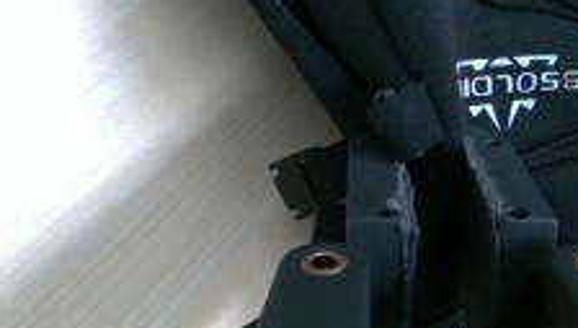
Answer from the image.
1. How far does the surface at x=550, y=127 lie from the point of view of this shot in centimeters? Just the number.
12.3
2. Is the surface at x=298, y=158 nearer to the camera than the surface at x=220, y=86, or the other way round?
surface at x=298, y=158
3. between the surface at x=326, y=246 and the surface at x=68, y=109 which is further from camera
surface at x=68, y=109
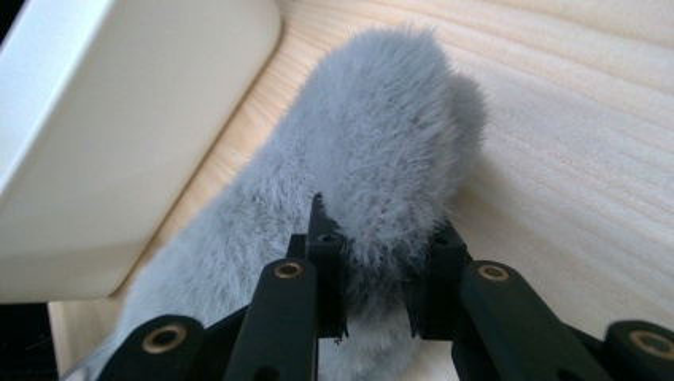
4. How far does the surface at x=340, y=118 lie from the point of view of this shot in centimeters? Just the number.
9.3
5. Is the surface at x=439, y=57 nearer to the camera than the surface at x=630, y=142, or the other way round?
surface at x=439, y=57
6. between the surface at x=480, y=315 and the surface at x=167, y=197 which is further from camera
surface at x=167, y=197
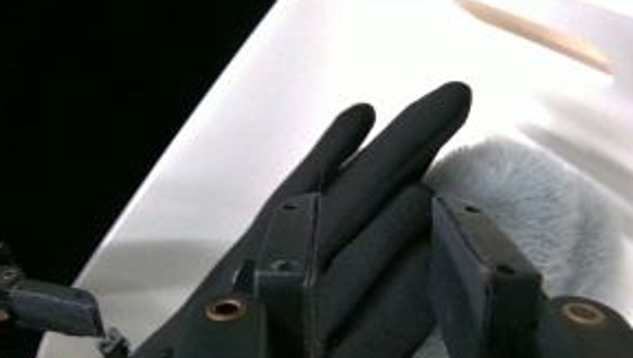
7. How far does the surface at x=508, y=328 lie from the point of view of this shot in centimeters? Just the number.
7.3
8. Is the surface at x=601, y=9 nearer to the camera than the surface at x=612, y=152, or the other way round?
surface at x=601, y=9
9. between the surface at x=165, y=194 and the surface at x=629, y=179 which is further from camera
surface at x=165, y=194
